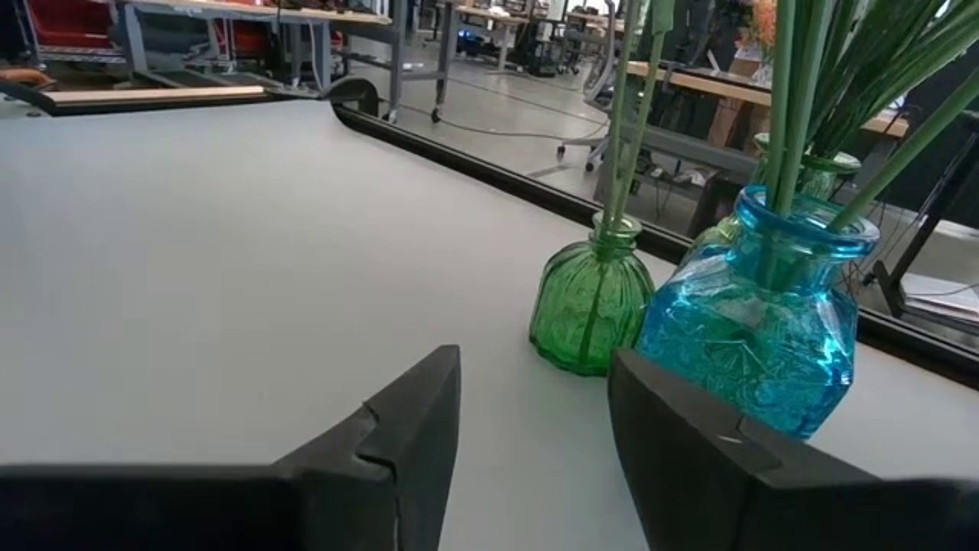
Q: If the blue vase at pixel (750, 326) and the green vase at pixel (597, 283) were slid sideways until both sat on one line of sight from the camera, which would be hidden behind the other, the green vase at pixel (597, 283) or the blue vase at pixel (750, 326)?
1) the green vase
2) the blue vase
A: 1
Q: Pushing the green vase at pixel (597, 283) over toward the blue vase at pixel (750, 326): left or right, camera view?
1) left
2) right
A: 2
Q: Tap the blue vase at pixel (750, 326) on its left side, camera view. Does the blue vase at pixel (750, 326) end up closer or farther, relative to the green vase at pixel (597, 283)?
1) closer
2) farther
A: 2
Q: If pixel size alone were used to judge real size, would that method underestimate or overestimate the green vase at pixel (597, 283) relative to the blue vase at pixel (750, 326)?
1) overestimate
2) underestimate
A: 2
